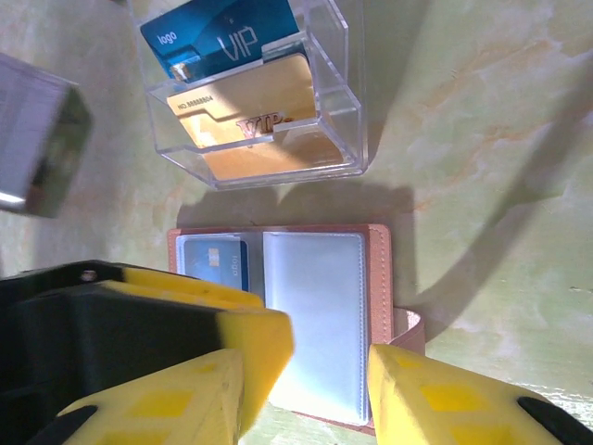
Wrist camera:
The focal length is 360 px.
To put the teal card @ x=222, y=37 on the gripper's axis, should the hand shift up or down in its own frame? Up.
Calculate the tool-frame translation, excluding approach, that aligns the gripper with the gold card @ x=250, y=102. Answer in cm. Left: 2.5 centimeters, up: 5.2 centimeters.
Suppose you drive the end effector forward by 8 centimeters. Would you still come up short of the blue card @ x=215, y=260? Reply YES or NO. YES.
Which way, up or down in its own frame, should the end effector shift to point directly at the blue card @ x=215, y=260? Down.
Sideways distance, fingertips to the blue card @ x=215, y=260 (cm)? Left: 5.3 centimeters.
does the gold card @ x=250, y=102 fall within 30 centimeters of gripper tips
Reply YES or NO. YES.
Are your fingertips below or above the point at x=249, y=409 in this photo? Above.
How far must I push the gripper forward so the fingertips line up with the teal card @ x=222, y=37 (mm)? 124 millimeters.
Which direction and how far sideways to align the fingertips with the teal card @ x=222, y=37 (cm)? Left: 3.8 centimeters.
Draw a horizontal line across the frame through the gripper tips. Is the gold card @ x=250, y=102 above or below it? Above.
